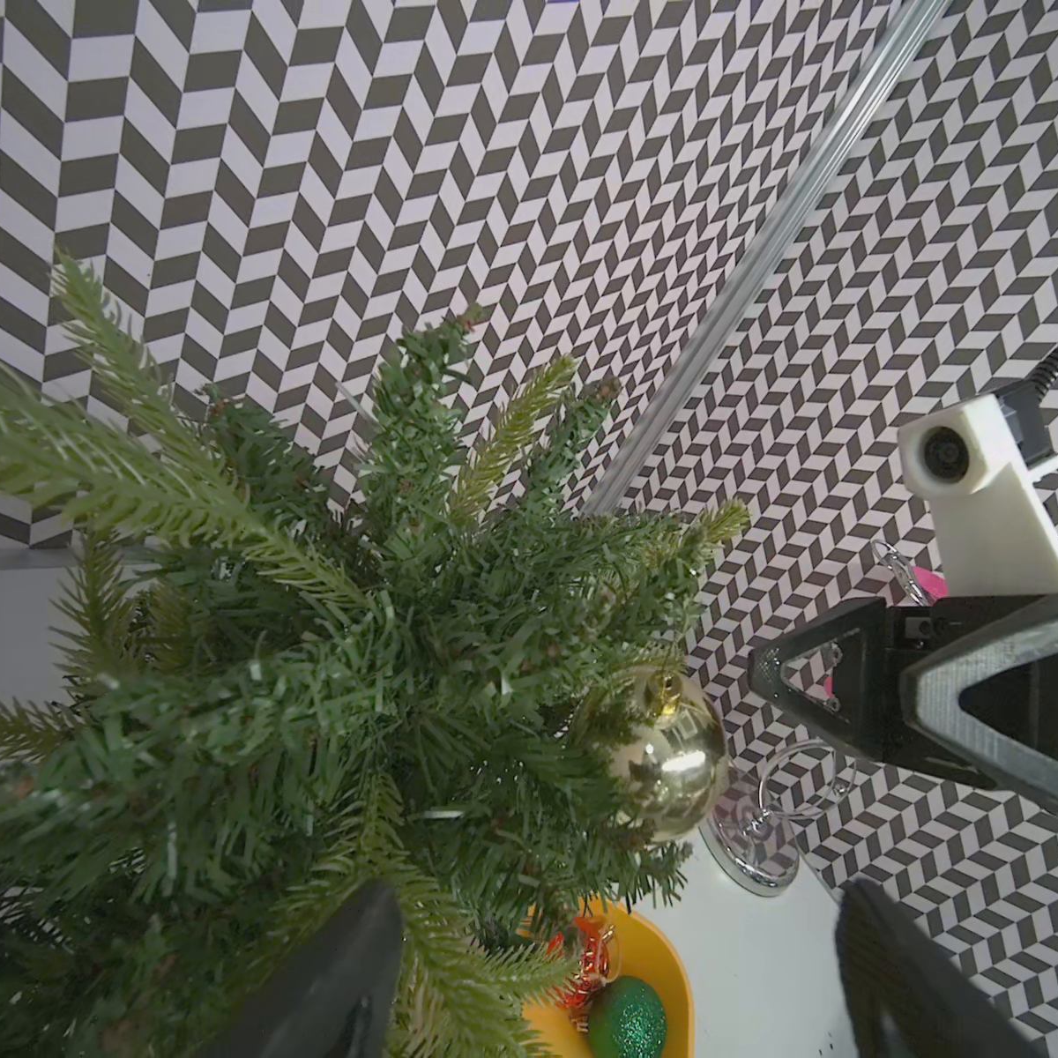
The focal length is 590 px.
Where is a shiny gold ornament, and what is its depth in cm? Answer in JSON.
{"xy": [674, 765], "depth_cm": 19.0}
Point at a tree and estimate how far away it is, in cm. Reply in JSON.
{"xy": [350, 703], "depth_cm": 13.8}
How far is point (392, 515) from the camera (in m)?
0.162
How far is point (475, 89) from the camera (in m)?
0.428
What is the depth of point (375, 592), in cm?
16.5
